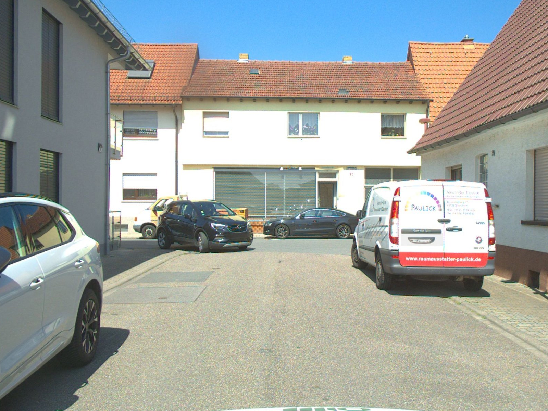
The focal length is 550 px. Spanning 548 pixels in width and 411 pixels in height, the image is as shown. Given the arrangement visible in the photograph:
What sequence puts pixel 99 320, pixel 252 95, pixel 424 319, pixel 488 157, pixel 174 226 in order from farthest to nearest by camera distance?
pixel 252 95, pixel 174 226, pixel 488 157, pixel 424 319, pixel 99 320

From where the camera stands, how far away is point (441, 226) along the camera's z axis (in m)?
8.97

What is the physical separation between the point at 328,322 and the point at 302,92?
874 inches

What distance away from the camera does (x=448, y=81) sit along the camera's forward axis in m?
30.1

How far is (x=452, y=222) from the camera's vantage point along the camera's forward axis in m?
8.99

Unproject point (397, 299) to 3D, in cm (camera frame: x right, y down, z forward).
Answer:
(197, 144, 879)

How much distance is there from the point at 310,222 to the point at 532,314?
17488 millimetres

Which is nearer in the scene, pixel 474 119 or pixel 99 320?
pixel 99 320

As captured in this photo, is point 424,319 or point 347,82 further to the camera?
point 347,82

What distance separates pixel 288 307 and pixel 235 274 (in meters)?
3.94

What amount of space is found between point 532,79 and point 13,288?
1033cm

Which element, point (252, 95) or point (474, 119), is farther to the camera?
point (252, 95)

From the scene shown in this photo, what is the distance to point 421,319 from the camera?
731cm

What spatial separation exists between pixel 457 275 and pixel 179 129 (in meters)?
20.9

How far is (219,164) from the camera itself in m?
27.9

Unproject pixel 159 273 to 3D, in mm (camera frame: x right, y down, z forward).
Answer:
(-2553, 1443, 12511)

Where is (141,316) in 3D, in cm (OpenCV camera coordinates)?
(-182, 146, 772)

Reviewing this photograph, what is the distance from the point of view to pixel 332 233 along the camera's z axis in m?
25.1

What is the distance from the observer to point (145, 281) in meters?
11.1

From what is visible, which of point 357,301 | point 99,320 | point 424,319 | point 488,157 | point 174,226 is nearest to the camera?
point 99,320

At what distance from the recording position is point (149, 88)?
28621mm

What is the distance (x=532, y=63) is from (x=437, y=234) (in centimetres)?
521

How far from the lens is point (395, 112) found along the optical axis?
27.8 m
